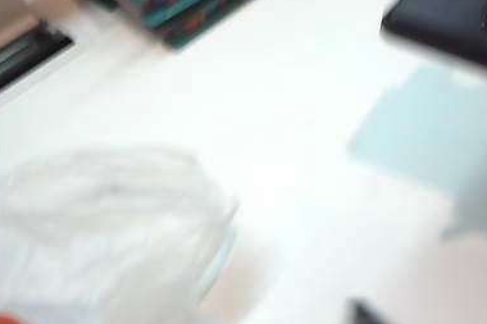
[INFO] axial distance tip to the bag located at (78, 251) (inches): 7.9
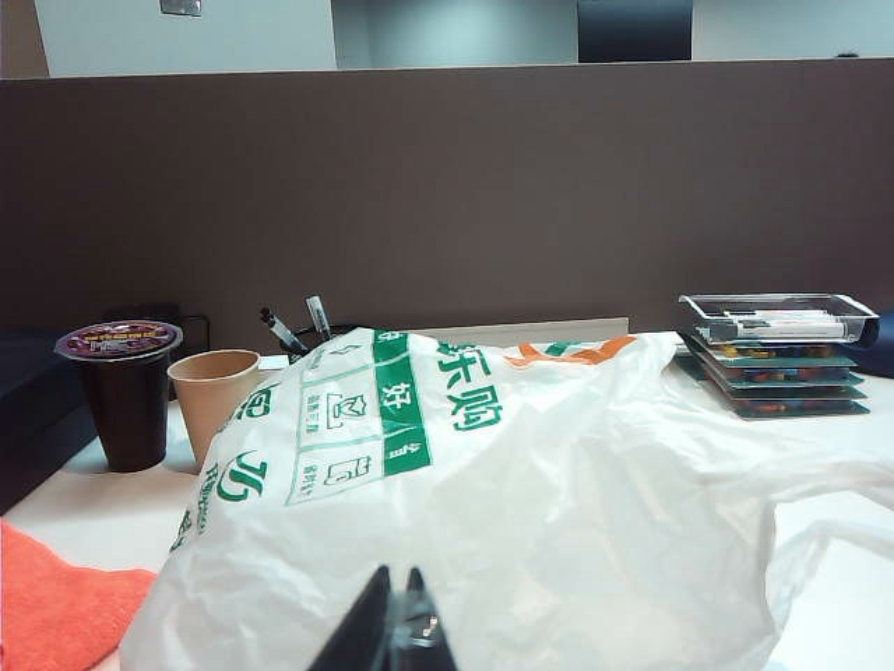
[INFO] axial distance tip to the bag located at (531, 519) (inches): 5.5
